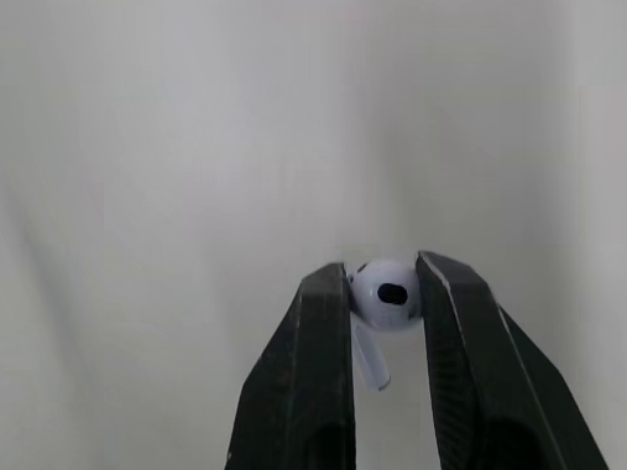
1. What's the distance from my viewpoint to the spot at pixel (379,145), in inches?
4.7 in
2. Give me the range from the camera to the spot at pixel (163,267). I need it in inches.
5.1 in
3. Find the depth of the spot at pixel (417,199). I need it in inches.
4.8 in
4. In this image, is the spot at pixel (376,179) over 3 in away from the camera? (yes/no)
yes
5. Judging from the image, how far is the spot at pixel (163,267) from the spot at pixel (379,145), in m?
0.065 m
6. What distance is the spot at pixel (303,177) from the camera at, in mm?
123 mm
